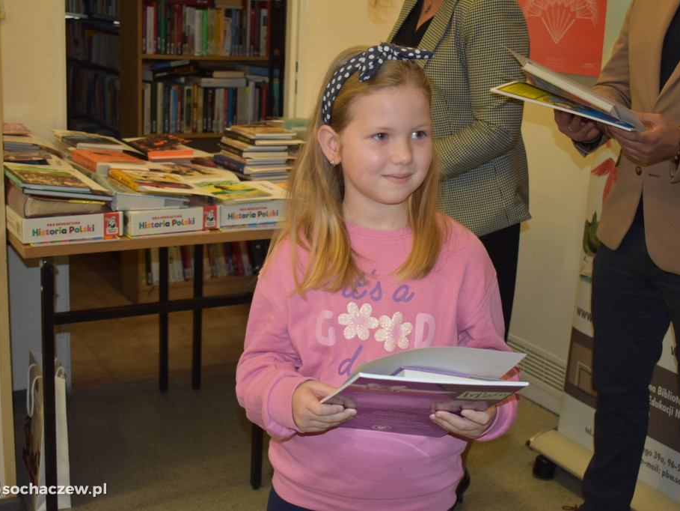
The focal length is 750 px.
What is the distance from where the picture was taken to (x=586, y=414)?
244cm

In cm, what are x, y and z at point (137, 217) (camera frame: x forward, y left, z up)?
(207, 56, 10)

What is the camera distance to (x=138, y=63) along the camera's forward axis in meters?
3.98

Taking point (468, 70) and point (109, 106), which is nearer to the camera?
point (468, 70)

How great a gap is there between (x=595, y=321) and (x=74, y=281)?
10.4 feet

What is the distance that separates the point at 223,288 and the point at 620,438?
2.63 metres

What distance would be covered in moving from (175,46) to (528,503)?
300 cm

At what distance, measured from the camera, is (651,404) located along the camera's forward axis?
2.22 meters

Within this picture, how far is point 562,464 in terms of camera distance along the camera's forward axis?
2.39m

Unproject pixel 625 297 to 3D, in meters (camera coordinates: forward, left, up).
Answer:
(1.82, -0.69, -0.10)

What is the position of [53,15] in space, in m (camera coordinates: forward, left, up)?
(2.69, 1.03, 0.86)

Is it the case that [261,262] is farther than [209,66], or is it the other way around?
[209,66]

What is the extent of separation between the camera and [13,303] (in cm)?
276

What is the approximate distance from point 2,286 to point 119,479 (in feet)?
2.45

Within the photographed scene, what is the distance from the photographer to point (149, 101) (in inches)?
163

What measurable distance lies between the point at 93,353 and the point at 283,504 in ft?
7.50

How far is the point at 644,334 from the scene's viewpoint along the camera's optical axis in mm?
1840

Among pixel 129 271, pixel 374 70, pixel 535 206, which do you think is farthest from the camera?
pixel 129 271

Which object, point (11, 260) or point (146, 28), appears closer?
point (11, 260)

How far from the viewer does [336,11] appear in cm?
326

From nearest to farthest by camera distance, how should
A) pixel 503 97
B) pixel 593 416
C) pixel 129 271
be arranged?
pixel 503 97
pixel 593 416
pixel 129 271

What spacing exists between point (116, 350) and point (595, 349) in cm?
221

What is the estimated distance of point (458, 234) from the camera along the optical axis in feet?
4.25
